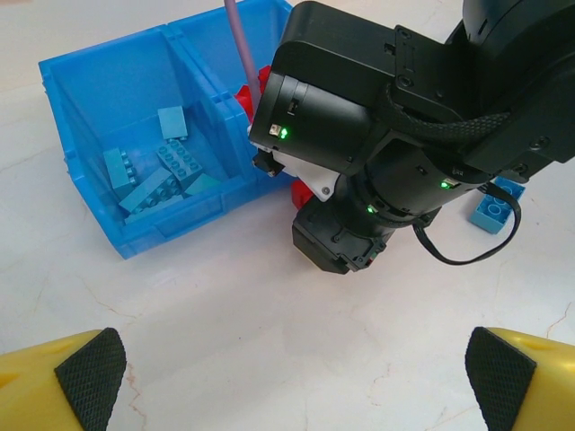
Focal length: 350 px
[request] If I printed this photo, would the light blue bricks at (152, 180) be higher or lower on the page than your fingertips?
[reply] Higher
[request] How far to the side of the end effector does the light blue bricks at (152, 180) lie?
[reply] 15.4 cm to the left
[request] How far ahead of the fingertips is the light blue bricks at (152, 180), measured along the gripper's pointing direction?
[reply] Approx. 29.8 cm
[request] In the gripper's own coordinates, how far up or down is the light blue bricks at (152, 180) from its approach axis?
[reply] 6.2 cm down
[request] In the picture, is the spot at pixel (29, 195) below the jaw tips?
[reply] No
